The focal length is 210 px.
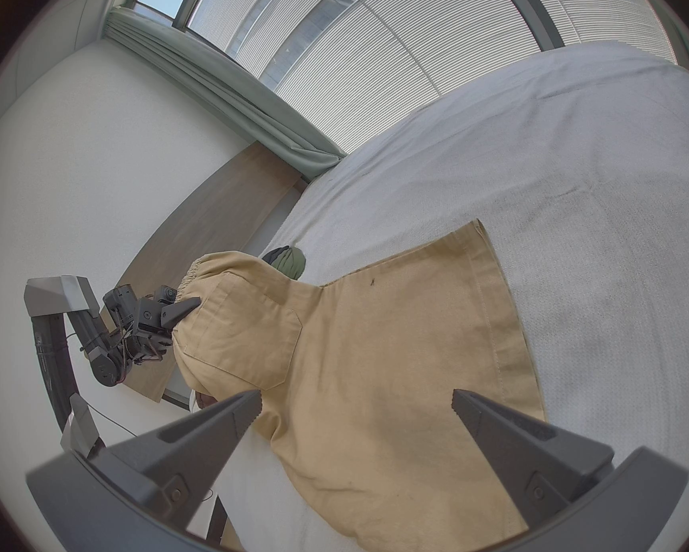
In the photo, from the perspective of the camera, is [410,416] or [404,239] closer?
[410,416]

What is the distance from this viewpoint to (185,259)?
2.652ft

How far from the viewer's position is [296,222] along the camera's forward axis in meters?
0.829

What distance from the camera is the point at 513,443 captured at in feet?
0.132

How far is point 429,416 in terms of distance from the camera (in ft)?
0.396

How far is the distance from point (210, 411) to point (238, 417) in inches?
0.55

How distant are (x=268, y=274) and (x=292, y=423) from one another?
199 mm

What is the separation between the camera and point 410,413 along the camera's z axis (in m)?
0.132

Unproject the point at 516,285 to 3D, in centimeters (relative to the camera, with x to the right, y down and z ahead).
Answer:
(13.1, 0.5, 12.8)

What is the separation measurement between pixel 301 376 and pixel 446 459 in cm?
19.3

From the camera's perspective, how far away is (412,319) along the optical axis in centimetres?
18.4

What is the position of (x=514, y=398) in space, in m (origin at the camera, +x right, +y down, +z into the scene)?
(0.103, 0.073, 0.089)

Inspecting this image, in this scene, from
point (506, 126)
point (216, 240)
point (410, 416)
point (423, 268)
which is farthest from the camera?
point (216, 240)

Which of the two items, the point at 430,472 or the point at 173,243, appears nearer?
the point at 430,472

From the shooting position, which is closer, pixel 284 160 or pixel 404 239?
pixel 404 239

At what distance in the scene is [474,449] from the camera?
0.087 meters

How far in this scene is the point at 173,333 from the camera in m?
0.210

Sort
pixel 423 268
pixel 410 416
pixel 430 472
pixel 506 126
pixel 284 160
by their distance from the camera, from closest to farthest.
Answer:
pixel 430 472, pixel 410 416, pixel 423 268, pixel 506 126, pixel 284 160

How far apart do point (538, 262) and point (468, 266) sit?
6.0cm

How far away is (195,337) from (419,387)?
0.796ft

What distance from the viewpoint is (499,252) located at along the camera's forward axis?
15.3 centimetres

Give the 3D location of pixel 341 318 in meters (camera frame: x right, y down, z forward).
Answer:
(-0.004, 0.054, 0.260)

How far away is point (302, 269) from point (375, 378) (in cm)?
34.1
